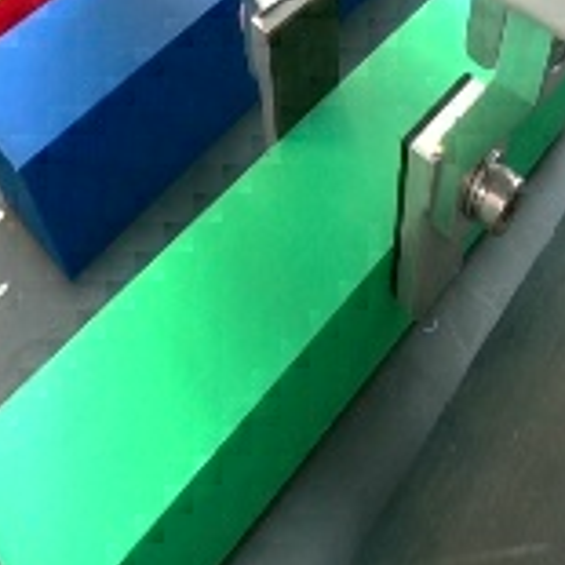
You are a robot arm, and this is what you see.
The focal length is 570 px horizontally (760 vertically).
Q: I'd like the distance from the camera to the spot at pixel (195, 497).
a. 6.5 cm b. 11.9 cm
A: b
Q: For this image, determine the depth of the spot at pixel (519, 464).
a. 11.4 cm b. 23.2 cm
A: a
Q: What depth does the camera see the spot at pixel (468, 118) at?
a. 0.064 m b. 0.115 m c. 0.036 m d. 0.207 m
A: b
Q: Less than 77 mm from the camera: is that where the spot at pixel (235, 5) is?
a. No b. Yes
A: a
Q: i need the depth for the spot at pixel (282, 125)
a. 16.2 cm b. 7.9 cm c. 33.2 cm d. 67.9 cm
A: a
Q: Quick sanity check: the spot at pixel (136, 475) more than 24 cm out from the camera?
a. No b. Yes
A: a
